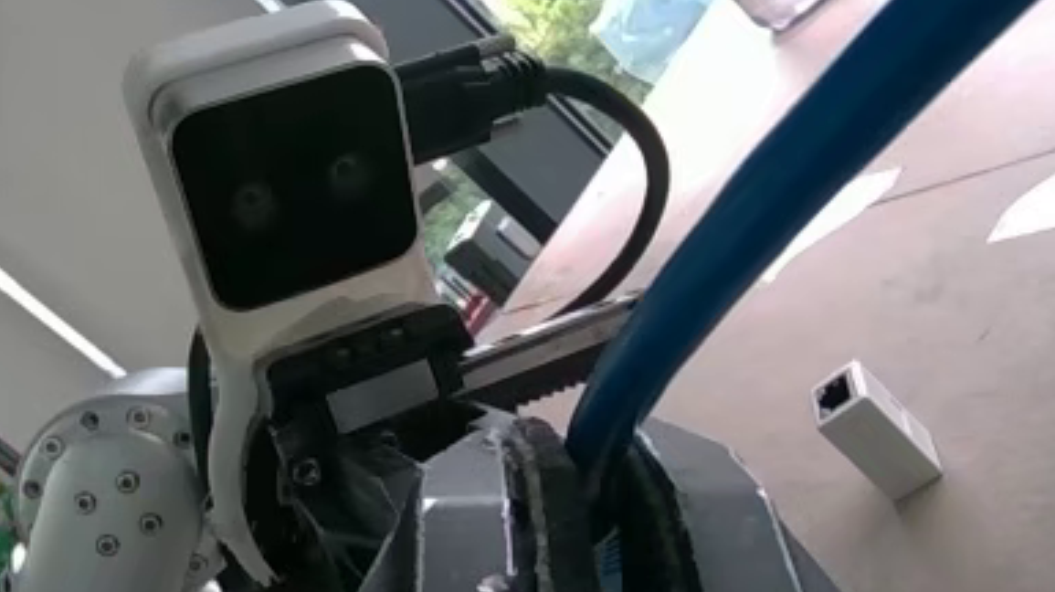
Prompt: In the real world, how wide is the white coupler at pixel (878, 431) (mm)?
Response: ~20 millimetres

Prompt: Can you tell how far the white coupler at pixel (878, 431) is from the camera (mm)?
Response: ~295 millimetres

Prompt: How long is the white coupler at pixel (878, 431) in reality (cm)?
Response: ~4.0 centimetres

